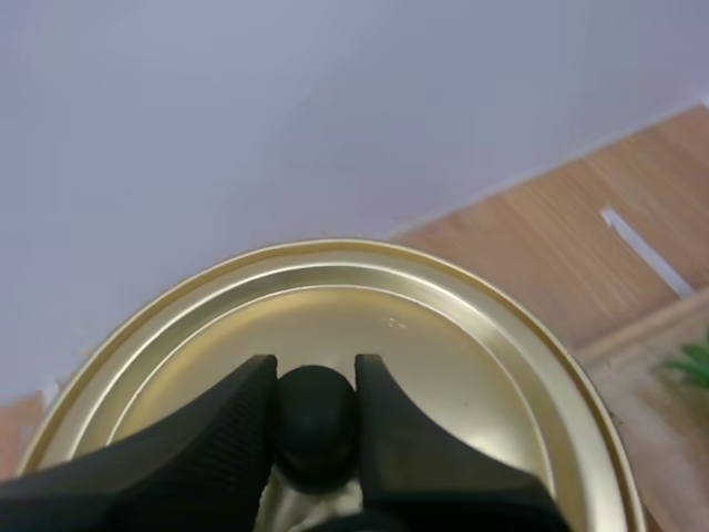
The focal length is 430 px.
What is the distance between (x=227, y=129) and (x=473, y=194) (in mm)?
224

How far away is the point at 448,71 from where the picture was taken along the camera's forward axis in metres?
0.237

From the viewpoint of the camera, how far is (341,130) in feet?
0.783

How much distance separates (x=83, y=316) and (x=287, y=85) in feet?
0.645

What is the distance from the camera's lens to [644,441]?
0.257 meters

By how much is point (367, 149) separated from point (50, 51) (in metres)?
0.158

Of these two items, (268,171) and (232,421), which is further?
(268,171)

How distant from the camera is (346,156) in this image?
25.8 centimetres

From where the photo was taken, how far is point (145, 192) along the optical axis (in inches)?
8.43

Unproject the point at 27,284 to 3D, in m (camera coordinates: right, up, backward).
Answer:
(-0.180, -0.010, -0.229)

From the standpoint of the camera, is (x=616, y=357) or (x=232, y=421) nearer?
(x=232, y=421)

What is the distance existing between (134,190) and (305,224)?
0.112 m

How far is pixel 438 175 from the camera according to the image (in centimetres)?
31.7

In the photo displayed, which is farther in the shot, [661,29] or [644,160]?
[644,160]

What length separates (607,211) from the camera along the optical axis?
0.355 meters

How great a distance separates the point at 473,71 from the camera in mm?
246

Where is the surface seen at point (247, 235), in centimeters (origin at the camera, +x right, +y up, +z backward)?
(-7.4, 1.9, -27.7)
